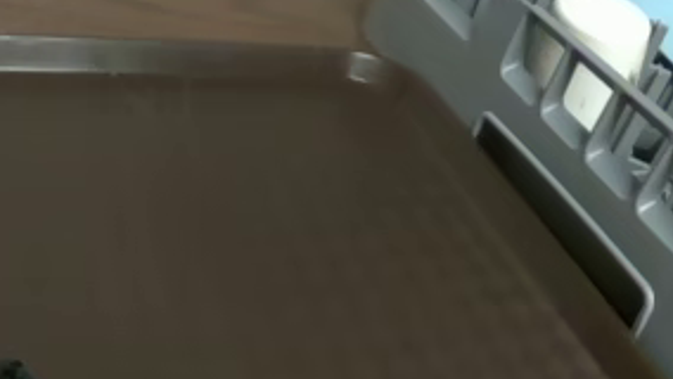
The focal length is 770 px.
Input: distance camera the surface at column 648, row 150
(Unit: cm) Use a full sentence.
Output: From the viewpoint of this photo, the surface at column 648, row 150 is 35.5cm away.
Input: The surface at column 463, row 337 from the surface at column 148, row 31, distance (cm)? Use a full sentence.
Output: The actual distance between the surface at column 463, row 337 and the surface at column 148, row 31 is close to 27.8cm.
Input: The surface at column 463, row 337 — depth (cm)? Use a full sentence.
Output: The surface at column 463, row 337 lies at roughly 33.7cm from the camera.
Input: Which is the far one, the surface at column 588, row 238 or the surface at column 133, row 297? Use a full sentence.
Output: Of the surface at column 588, row 238 and the surface at column 133, row 297, the more remote from the camera is the surface at column 588, row 238.
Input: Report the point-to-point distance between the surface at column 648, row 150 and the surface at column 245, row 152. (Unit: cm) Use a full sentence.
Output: Measured point to point, the surface at column 648, row 150 and the surface at column 245, row 152 are 20.1cm apart.
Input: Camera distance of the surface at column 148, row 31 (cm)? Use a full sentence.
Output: The distance from the camera to the surface at column 148, row 31 is 48.3cm.
